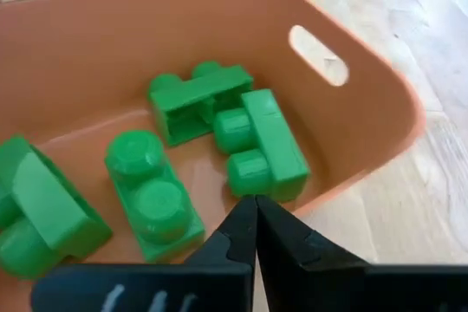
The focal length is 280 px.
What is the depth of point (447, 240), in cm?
16.4
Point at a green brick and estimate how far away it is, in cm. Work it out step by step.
Pixel: (187, 100)
Endpoints: (154, 113), (252, 86)
Size in pixels = sqrt((252 - 154)**2 + (113 - 86)**2) = 102 px
True size ~ 6.4 cm
Distance = focal length * true size / size in pixels = 280 * 6.4 / 102 = 17.6 cm
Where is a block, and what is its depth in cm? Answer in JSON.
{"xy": [166, 224], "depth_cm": 12.1}
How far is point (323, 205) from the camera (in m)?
0.170
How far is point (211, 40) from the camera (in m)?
0.185
